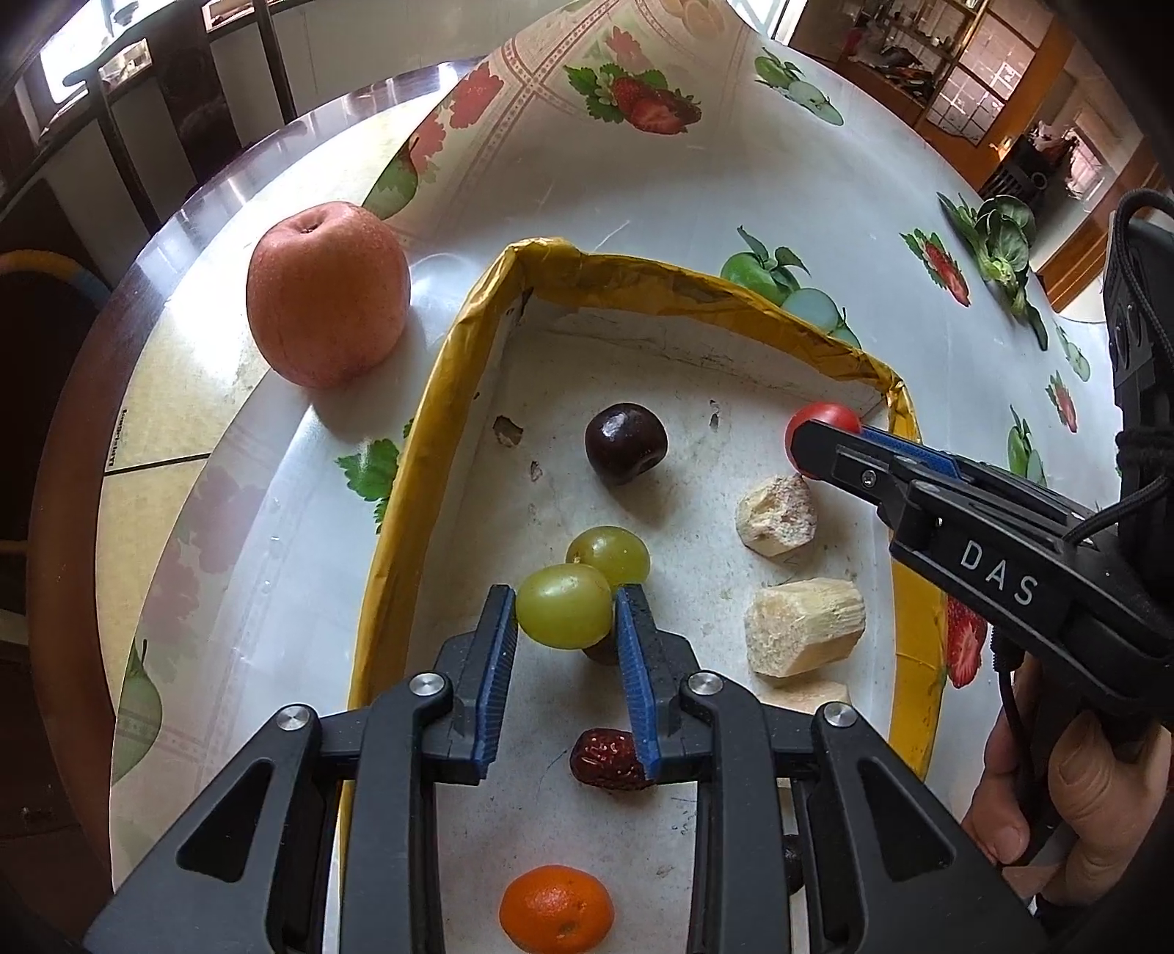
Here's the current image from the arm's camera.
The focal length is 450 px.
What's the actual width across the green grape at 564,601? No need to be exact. About 26 millimeters across.
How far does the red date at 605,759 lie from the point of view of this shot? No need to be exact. Depth: 116 millimeters.
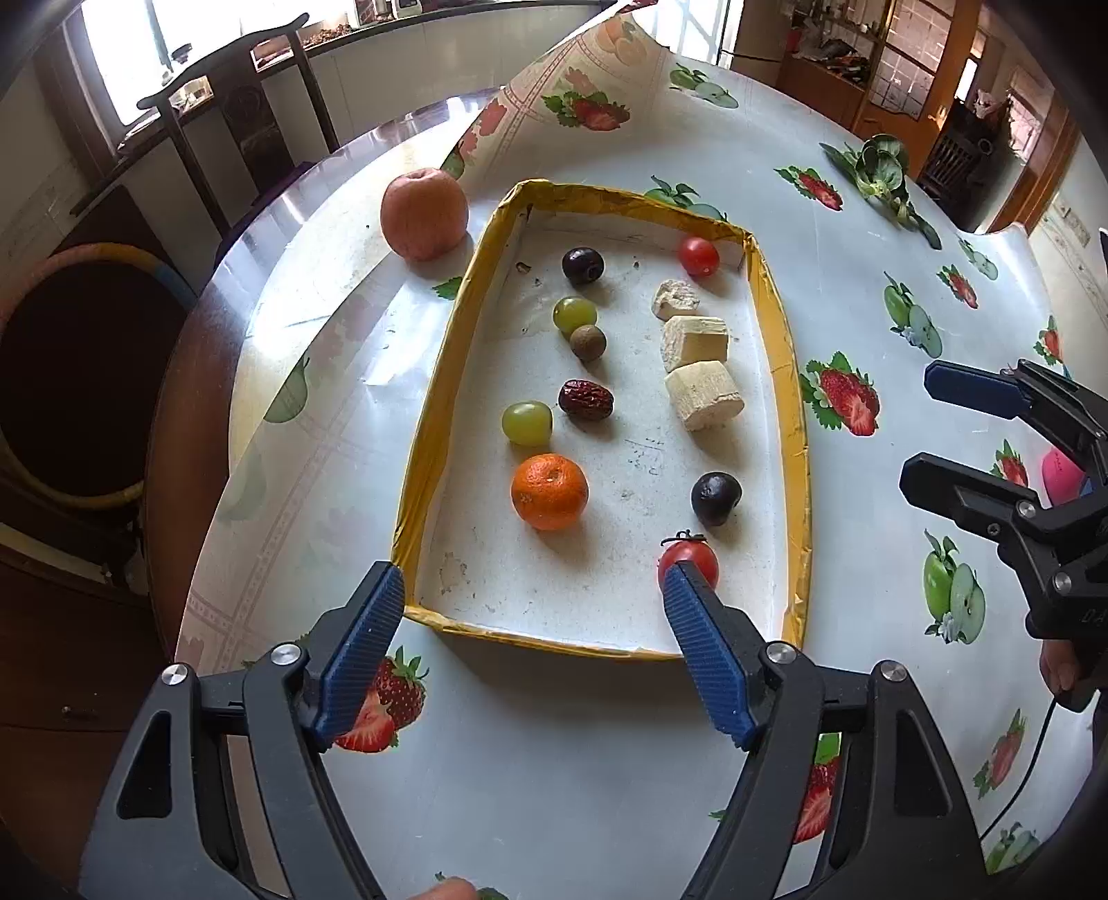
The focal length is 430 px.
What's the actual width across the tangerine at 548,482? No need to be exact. About 35 millimeters across.
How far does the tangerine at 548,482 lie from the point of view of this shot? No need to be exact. Depth: 188 millimeters.
